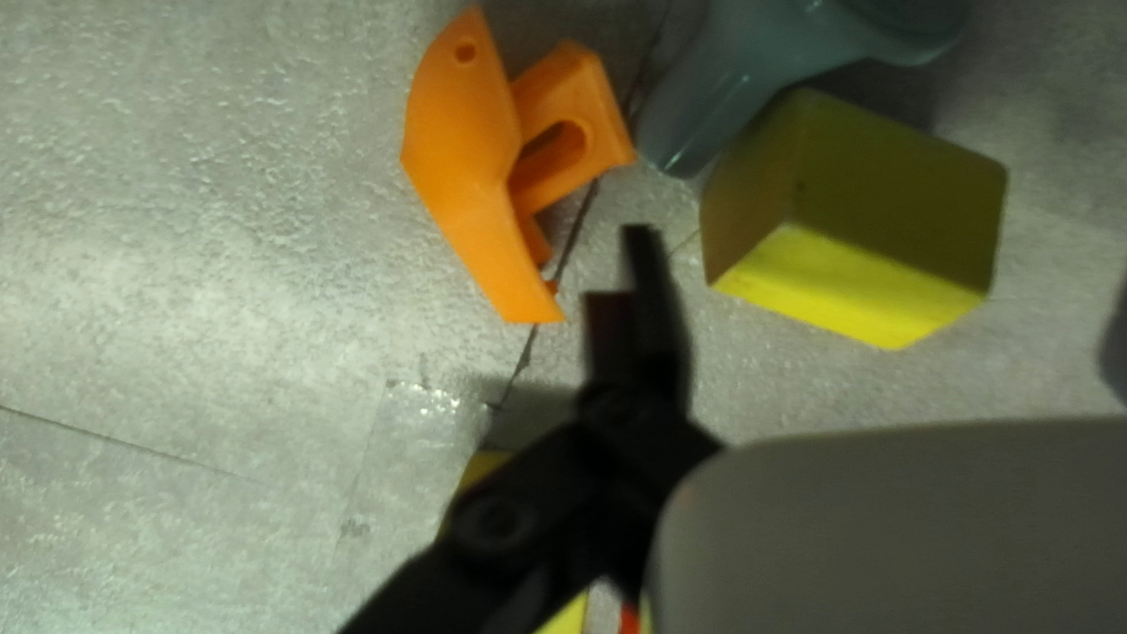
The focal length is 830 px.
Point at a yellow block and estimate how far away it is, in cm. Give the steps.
Position in the image: (857, 213)
Endpoints: (711, 170), (992, 273)
Size in the image = √((992 − 711)² + (273 − 170)²) = 299 px
Real size ≈ 5.2 cm
Depth = focal length × real size / size in the image = 830 × 5.2 / 299 = 14.4 cm
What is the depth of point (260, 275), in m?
0.182
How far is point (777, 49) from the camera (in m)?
0.132
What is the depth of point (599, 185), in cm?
17.3
